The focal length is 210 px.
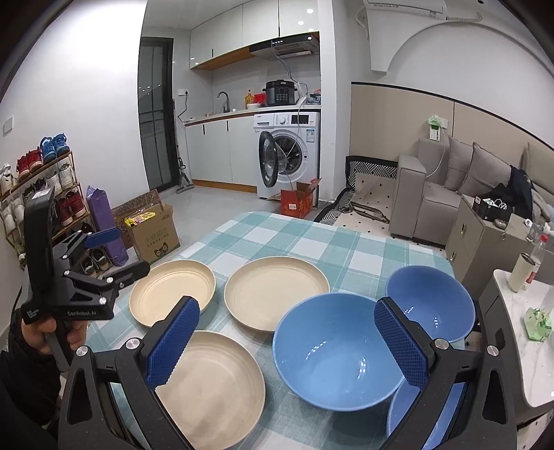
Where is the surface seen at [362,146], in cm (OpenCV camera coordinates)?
(76.4, -93.7, 189.5)

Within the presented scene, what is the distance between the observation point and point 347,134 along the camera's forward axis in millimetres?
1793

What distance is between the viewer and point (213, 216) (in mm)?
1782

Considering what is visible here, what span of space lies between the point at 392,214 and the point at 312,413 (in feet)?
4.599

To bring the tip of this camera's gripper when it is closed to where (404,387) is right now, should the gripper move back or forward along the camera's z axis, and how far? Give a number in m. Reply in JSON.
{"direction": "forward", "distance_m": 0.035}

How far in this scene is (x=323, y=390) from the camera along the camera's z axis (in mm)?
230

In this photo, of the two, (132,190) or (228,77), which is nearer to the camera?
(132,190)

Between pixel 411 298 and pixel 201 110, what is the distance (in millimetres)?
3085

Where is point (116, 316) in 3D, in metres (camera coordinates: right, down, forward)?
(-0.364, 0.166, 0.321)

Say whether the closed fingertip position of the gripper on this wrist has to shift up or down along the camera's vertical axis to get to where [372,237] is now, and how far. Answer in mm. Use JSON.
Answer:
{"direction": "up", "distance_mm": 40}

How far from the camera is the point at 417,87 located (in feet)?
4.326

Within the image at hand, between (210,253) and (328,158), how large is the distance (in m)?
1.403

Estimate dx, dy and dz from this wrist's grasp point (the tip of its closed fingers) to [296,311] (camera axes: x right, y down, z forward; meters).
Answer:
(0.011, 0.058, 0.139)

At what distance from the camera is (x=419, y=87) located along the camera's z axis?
1.308m

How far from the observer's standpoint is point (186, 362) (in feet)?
0.860

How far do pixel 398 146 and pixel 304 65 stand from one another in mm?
1326

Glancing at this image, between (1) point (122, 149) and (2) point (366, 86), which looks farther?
(2) point (366, 86)

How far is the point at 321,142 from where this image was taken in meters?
1.577

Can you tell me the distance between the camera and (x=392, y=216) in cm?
135.5

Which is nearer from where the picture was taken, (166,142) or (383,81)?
(383,81)

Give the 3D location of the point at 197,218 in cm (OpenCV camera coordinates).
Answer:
(-79.3, -18.2, 177.3)

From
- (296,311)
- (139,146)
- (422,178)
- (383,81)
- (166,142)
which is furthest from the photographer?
(166,142)

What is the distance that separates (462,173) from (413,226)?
2.331 feet

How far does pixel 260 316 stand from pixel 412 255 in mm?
417

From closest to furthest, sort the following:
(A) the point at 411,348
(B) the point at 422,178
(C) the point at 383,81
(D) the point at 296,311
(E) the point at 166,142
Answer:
(A) the point at 411,348
(D) the point at 296,311
(B) the point at 422,178
(C) the point at 383,81
(E) the point at 166,142

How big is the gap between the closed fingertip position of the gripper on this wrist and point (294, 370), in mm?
166

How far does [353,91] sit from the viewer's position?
5.391ft
